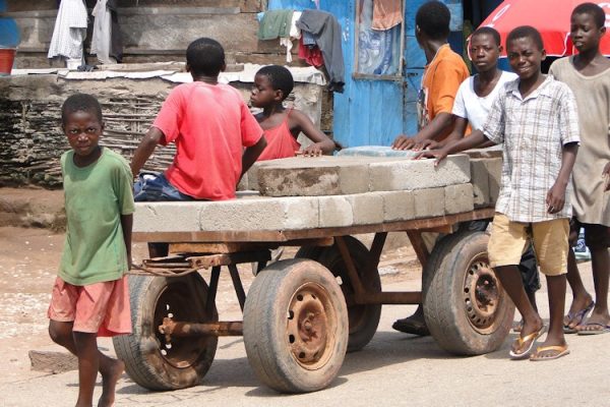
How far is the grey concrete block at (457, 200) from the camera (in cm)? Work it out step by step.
Edges: (458, 184), (458, 213)
True span ~ 16.5 cm
Span in the image = 213 - 184 = 29 px
Focal length ~ 2360 px
Distance = focal length * true span / span in the image = 2360 * 16.5 / 29 = 1342.8 cm
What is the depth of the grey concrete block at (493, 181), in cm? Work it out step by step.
Edges: (493, 158), (493, 205)
True span ~ 28.4 cm
Span in the image = 205 - 158 = 47 px
Distance = focal length * true span / span in the image = 2360 * 28.4 / 47 = 1426.0 cm
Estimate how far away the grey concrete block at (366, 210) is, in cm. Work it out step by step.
Edges: (346, 198), (382, 198)
True span ~ 18.2 cm
Span in the image = 382 - 346 = 36 px
Distance = focal length * true span / span in the image = 2360 * 18.2 / 36 = 1193.1 cm
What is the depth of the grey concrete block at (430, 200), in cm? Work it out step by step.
Edges: (413, 202), (444, 202)
True span ~ 16.8 cm
Span in the image = 444 - 413 = 31 px
Distance = focal length * true span / span in the image = 2360 * 16.8 / 31 = 1279.0 cm
